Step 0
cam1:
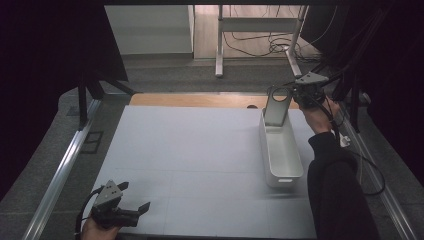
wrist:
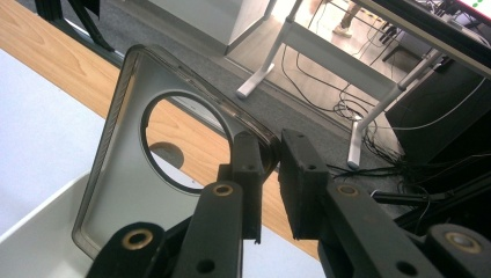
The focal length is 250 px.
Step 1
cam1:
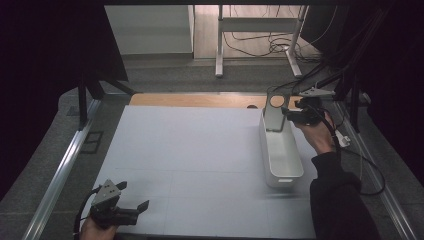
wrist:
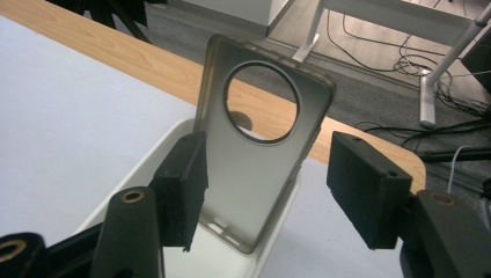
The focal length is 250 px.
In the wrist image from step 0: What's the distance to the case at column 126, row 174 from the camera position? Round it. about 14 cm
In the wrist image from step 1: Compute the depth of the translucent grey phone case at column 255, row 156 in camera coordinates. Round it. about 18 cm
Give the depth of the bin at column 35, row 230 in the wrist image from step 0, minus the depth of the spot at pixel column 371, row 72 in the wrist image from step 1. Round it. -143 cm
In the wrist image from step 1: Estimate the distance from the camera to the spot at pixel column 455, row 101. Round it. about 144 cm
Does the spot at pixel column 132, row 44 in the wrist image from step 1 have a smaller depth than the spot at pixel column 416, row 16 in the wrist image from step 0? yes
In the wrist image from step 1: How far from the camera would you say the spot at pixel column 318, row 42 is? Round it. about 171 cm
